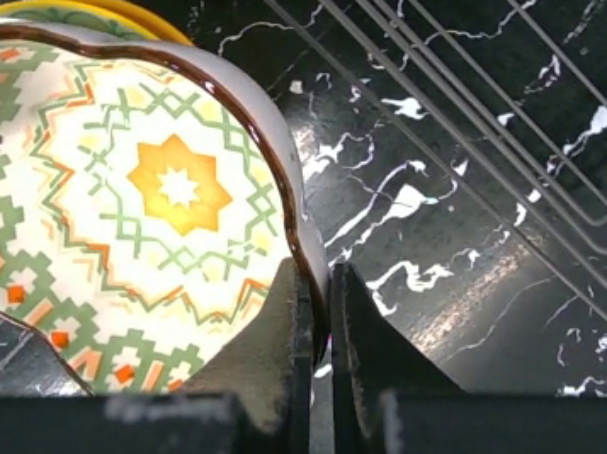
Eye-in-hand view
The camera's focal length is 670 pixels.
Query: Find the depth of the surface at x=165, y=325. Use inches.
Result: 7.1 inches
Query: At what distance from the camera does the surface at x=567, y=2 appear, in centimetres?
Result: 30.0 centimetres
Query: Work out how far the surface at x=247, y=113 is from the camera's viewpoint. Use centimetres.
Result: 11.6 centimetres
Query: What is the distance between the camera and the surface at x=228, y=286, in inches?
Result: 6.9 inches
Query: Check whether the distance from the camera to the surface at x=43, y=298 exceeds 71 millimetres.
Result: Yep
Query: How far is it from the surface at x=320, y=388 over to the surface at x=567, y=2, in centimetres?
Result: 27.5 centimetres
